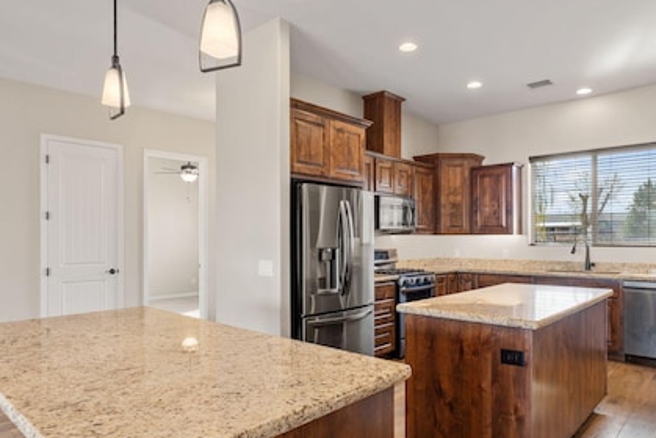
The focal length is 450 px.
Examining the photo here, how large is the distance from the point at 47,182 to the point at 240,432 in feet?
16.1

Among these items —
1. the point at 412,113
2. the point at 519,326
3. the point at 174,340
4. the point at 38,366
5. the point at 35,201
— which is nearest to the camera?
the point at 38,366

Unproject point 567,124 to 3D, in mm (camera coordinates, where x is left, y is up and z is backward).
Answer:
(-2932, 1145, -5443)

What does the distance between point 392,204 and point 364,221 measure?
117 cm

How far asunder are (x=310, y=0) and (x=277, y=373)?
276cm

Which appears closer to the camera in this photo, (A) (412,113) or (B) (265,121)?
(B) (265,121)

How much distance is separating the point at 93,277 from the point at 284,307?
2.87 meters

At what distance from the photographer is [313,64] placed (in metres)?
4.41

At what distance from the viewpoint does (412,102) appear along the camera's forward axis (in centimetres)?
563

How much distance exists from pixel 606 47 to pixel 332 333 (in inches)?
134

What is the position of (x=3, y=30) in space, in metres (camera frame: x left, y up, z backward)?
(2.51, 1.45, -3.73)

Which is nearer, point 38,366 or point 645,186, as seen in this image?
point 38,366

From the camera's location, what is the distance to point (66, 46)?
158 inches

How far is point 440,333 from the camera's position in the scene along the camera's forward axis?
2.49 meters

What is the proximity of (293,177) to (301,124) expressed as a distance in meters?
0.44

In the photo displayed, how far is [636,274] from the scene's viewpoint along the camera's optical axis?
441 centimetres

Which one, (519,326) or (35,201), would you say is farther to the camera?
(35,201)

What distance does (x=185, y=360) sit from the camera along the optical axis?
1409 millimetres

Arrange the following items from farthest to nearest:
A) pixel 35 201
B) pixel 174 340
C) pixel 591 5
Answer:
pixel 35 201
pixel 591 5
pixel 174 340

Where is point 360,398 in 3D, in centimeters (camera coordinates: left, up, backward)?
(-8, -45, -111)

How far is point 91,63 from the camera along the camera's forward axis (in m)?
4.35

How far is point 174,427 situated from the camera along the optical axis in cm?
89

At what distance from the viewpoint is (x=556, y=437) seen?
2.40 meters
